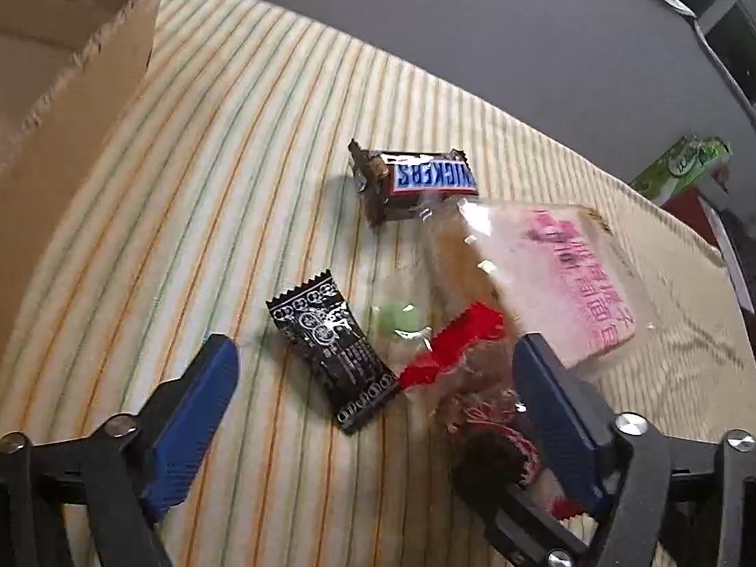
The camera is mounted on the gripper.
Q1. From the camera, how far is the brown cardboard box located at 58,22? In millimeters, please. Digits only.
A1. 126

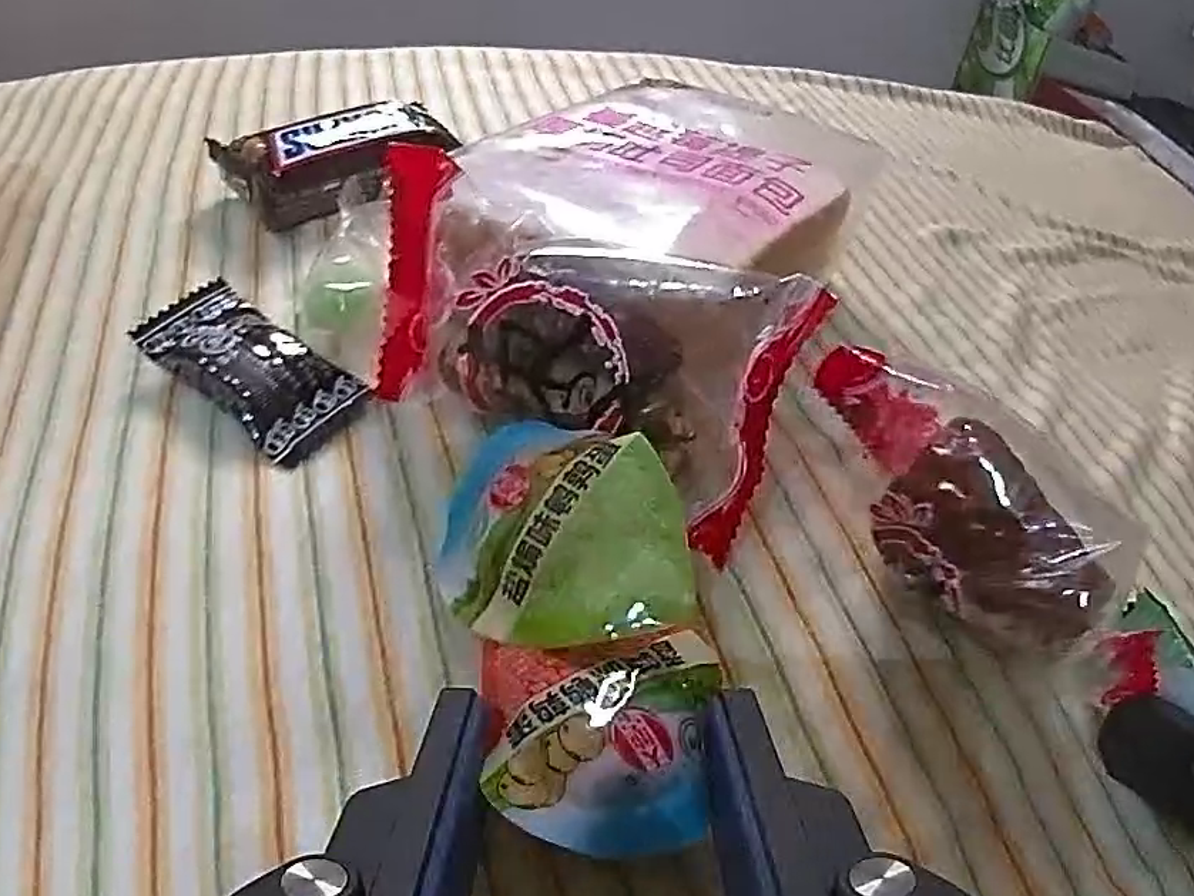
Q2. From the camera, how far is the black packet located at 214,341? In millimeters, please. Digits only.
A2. 163

